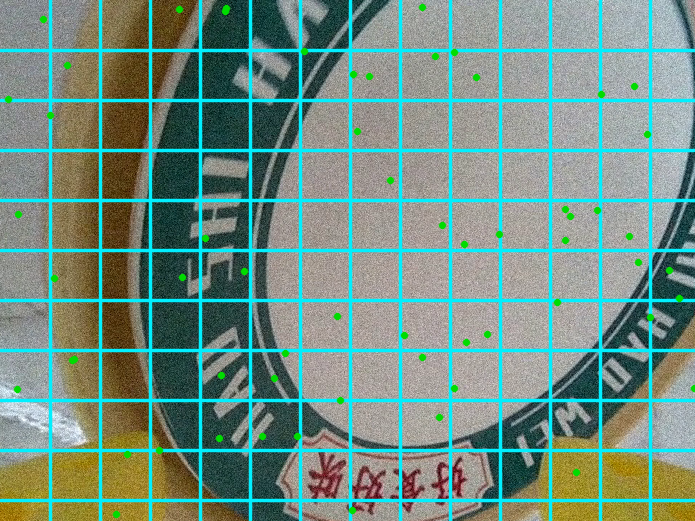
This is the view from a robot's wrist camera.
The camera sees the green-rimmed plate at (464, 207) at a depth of 14.1 centimeters.
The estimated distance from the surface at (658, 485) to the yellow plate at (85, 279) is 8.6 centimeters.
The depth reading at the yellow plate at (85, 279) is 8.4 centimeters.
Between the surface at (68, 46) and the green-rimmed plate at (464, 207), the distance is 9.2 centimeters.
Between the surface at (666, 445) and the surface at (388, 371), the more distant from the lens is the surface at (666, 445).
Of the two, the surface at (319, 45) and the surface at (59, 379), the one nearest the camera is the surface at (319, 45).
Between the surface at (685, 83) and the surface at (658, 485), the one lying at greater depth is the surface at (685, 83).
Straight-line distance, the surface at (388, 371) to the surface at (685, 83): 10.9 centimeters.
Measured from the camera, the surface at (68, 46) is 10.0 centimeters away.
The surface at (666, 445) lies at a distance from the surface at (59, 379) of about 29.4 centimeters.
